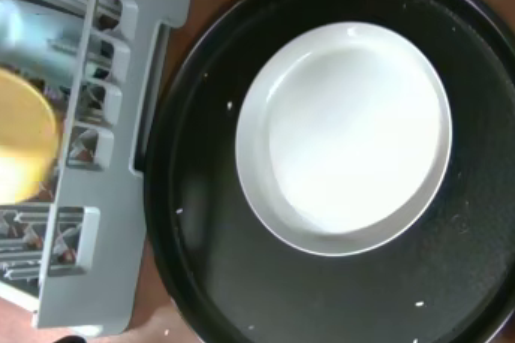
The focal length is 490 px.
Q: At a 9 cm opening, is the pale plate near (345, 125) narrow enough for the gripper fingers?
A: no
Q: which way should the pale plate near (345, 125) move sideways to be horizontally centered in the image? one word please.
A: left
